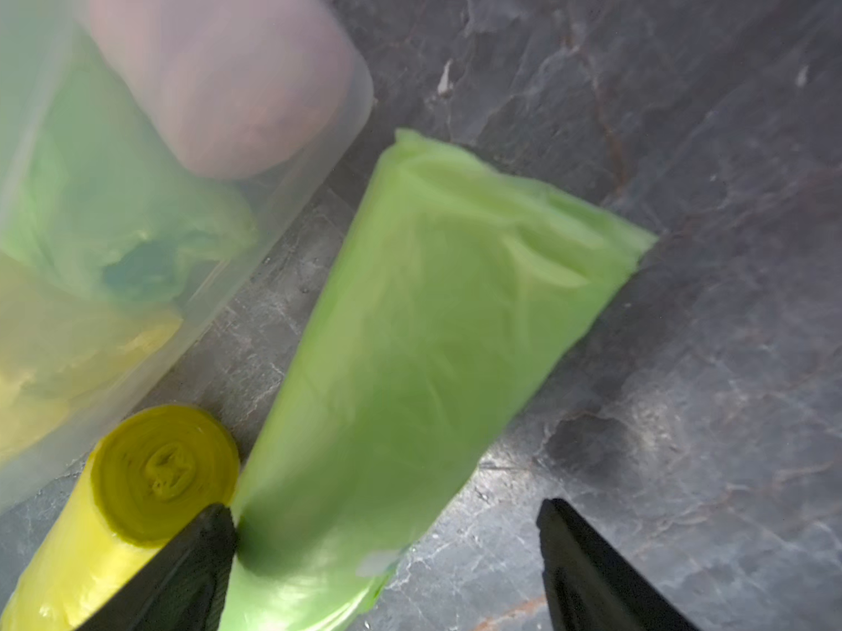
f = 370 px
[INFO] end effector tip to the green roll at (93, 197) distance: 0.10 metres
[INFO] TCP approach distance the yellow roll at (164, 464): 0.03 metres
[INFO] lateral gap from the fingertips to the yellow roll at (164, 464): 0.08 metres to the left
